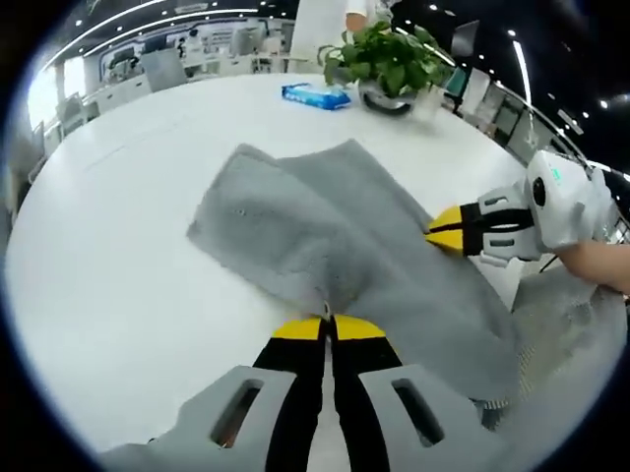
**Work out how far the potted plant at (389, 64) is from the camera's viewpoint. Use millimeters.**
386 mm

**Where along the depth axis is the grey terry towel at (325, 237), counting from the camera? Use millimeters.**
153 mm

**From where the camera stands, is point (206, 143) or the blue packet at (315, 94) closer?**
Point (206, 143)

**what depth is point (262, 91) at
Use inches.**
20.3 in

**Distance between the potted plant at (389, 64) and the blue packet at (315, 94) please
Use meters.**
0.212 m

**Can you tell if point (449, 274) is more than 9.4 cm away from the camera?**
Yes

